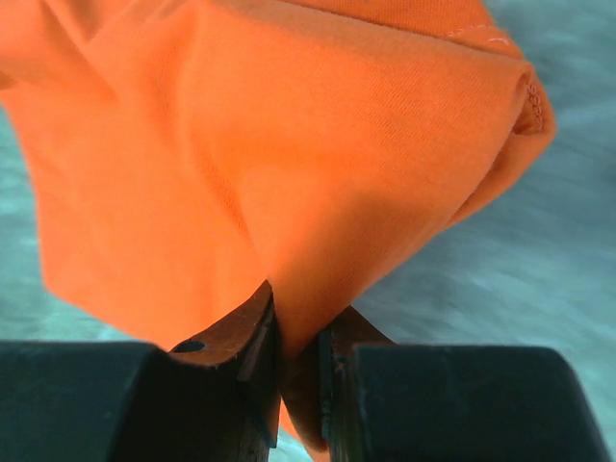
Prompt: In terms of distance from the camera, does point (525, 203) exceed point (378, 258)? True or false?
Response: True.

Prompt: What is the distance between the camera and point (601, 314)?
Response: ~16.9 centimetres.

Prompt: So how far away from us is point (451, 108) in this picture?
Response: ~10.6 centimetres.

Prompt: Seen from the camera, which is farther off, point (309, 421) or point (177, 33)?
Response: Point (177, 33).

